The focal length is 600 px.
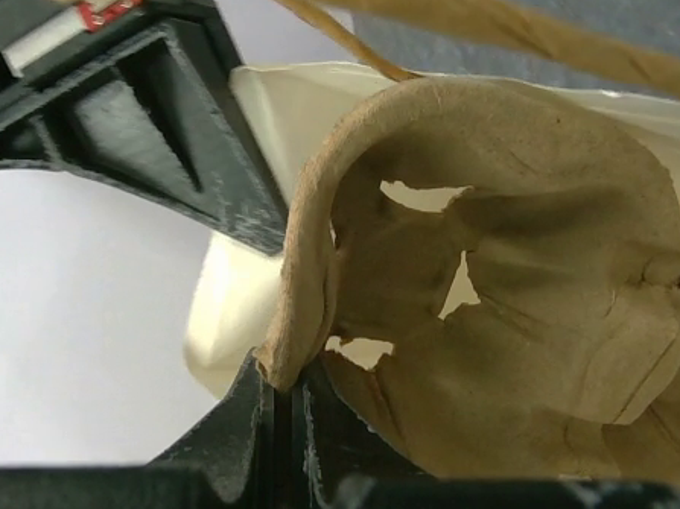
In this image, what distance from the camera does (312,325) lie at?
115 mm

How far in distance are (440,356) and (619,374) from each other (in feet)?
0.149

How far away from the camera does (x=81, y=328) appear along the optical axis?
2.338 feet

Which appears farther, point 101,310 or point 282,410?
point 101,310

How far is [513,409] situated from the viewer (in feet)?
0.525

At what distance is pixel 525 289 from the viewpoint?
16.0cm

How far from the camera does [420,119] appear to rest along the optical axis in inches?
4.37

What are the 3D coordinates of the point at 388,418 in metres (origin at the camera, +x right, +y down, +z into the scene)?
(0.012, 0.042, 0.152)

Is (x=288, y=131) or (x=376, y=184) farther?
(x=288, y=131)

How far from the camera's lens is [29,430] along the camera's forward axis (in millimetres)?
672

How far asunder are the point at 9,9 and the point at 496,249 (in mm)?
152

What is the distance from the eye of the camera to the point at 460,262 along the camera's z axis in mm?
166

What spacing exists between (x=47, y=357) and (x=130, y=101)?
0.605 meters

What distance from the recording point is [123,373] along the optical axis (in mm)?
723

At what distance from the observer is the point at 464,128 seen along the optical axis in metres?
0.116

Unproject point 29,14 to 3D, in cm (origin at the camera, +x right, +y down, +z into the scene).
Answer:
(-8.9, -6.9, 16.6)

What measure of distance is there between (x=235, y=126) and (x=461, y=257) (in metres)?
0.081

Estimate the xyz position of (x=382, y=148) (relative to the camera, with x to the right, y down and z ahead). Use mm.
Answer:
(8, -21, 123)

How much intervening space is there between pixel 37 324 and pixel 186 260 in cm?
19.9

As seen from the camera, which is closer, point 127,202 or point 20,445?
point 20,445

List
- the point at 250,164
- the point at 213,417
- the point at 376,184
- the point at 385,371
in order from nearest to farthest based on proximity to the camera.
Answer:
1. the point at 213,417
2. the point at 376,184
3. the point at 385,371
4. the point at 250,164

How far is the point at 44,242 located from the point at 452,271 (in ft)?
2.217

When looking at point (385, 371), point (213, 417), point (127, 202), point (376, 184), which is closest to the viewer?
point (213, 417)
